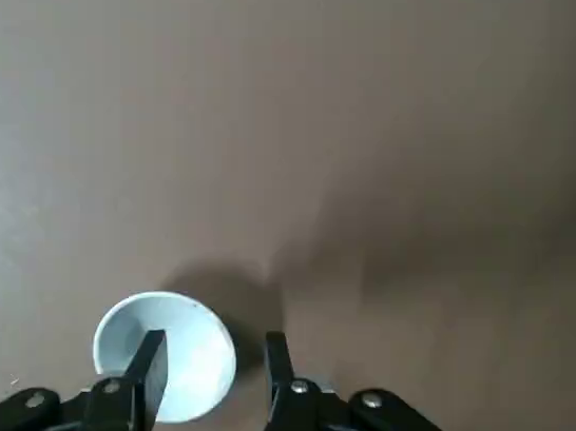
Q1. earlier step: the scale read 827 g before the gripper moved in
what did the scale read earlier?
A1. 827 g

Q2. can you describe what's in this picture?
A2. a black two-fingered gripper is over a plain brownish surface, with one finger reaching over a round white cup-like container and soft shadows around it.

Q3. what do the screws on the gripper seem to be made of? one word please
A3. metal

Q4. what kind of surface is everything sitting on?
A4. a plain brownish surface

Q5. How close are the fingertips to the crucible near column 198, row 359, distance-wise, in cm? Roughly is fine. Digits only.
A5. 4

